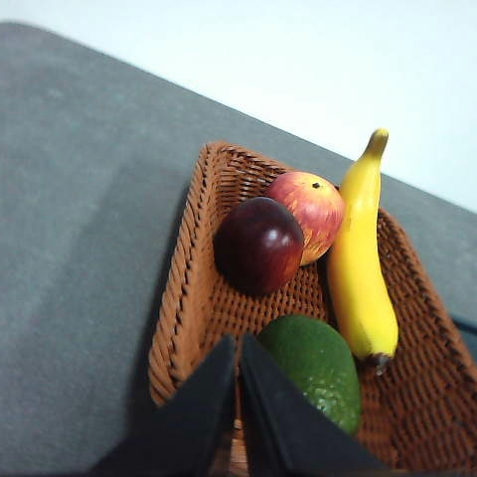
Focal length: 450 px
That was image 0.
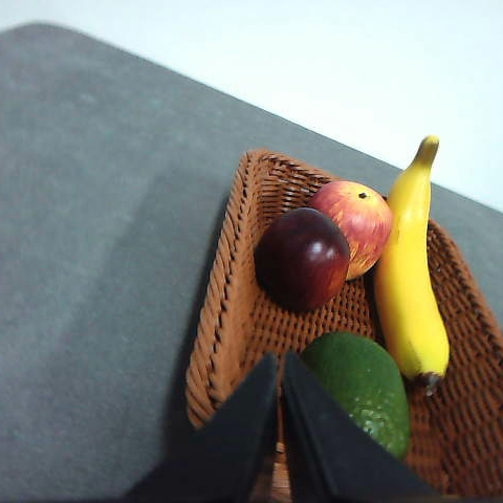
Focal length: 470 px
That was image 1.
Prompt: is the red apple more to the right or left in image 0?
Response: right

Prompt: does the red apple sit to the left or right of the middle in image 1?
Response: right

